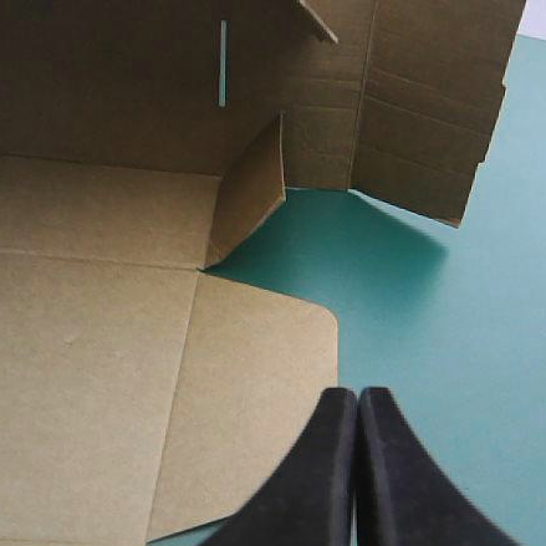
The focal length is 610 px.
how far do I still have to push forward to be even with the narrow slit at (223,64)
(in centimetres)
Roughly 28.1 cm.
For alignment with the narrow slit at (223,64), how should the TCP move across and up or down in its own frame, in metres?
The gripper should go 0.077 m left and 0.058 m up.
